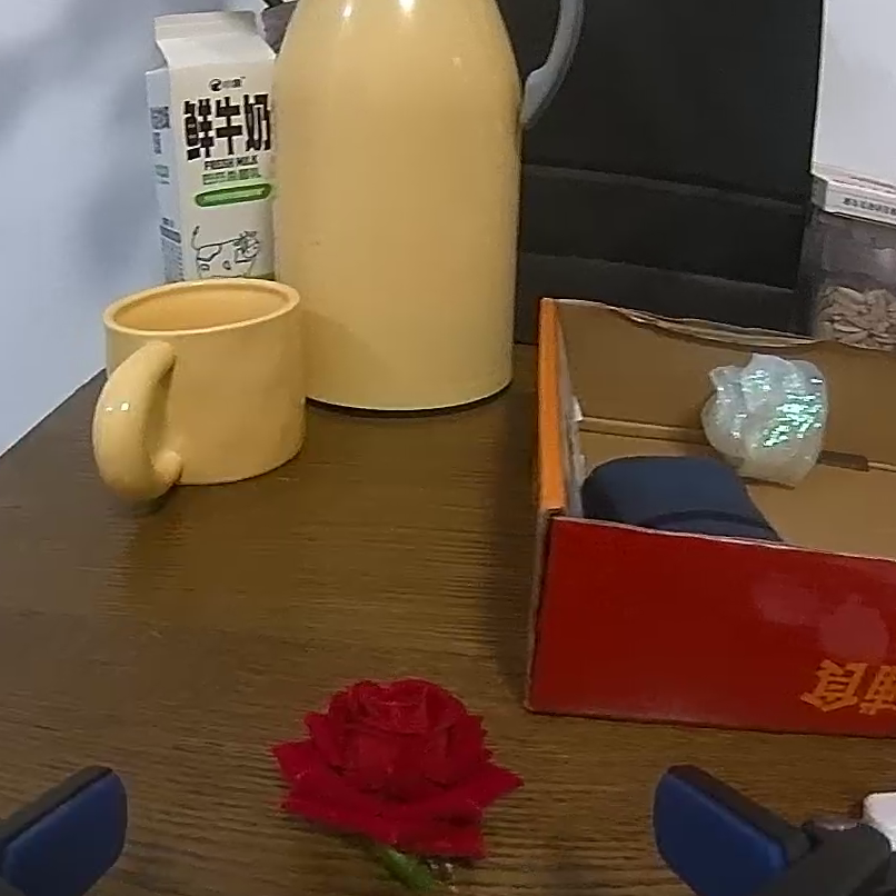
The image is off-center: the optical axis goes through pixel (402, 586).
Relative to the camera, where is the yellow mug? Axes are x right, y down, z forward; units are centimetres.
(-8.5, -7.6, 36.3)
Suppose the camera sits at the origin with axes x right, y down, z forward. Where, in centimetres, is the red rose?
(0.1, 4.9, 20.1)
